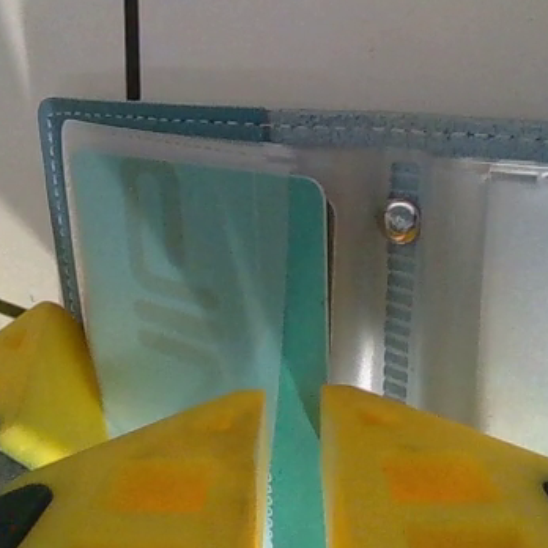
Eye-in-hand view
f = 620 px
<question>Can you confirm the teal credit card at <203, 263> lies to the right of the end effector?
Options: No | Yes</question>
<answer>No</answer>
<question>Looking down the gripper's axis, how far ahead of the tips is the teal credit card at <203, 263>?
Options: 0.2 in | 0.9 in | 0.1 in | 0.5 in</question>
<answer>0.9 in</answer>
